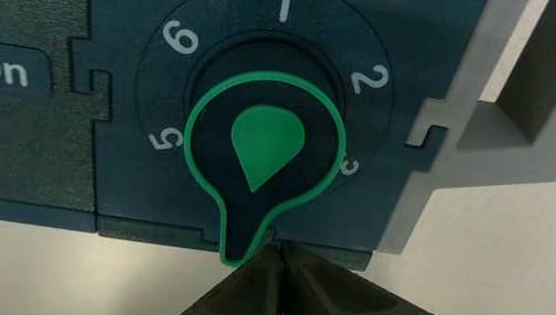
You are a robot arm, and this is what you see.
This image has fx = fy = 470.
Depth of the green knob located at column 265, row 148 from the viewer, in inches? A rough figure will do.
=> roughly 5 inches
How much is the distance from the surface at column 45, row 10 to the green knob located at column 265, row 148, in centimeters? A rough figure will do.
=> roughly 7 centimeters
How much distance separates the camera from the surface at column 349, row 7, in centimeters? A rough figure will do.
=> roughly 12 centimeters
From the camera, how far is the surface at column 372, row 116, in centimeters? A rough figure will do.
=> roughly 14 centimeters
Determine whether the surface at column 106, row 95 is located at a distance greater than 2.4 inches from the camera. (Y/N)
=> Y
